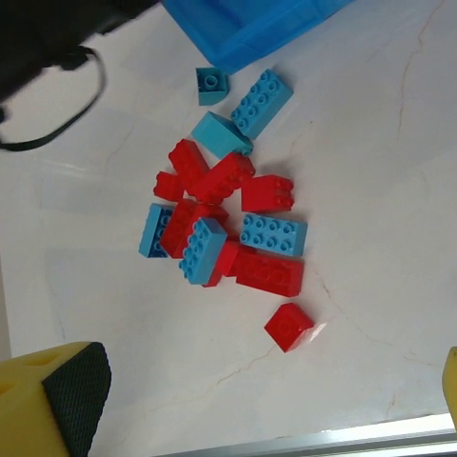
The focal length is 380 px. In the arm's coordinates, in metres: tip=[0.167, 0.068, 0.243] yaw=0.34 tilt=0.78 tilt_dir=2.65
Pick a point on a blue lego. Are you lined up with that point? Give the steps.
Blue lego: pixel (268, 95)
Where the gripper would land if lowered vertically: (442, 292)
Offset right in the image ≈ -0.150 m
Offset up in the image ≈ 0.187 m
Image right, in the arm's axes = (cos(yaw), sin(yaw)) = (cos(0.34), sin(0.34)) = (0.943, 0.333)
Image up, in the arm's axes = (-sin(yaw), cos(yaw)) = (-0.333, 0.943)
Move = offset right × image right + offset up × image up = -0.150 × (0.943, 0.333) + 0.187 × (-0.333, 0.943) = (-0.204, 0.126) m
Target = tip + move = (0.167, 0.068) + (-0.204, 0.126) = (-0.037, 0.194) m
Distance to move = √((-0.204)² + 0.126²) = 0.240 m
Lined up (within 0.02 m)? 0.240 ≥ 0.02, so no
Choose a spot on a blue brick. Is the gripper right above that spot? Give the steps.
Blue brick: pixel (269, 233)
Where the gripper would land if lowered vertically: (442, 292)
Offset right in the image ≈ -0.149 m
Offset up in the image ≈ 0.050 m
Image right, in the arm's axes = (cos(yaw), sin(yaw)) = (cos(0.34), sin(0.34)) = (0.943, 0.333)
Image up, in the arm's axes = (-sin(yaw), cos(yaw)) = (-0.333, 0.943)
Move = offset right × image right + offset up × image up = -0.149 × (0.943, 0.333) + 0.050 × (-0.333, 0.943) = (-0.157, -0.002) m
Target = tip + move = (0.167, 0.068) + (-0.157, -0.002) = (0.010, 0.066) m
Distance to move = √((-0.157)² + (-0.002)²) = 0.157 m
Lined up (within 0.02 m)? 0.157 ≥ 0.02, so no
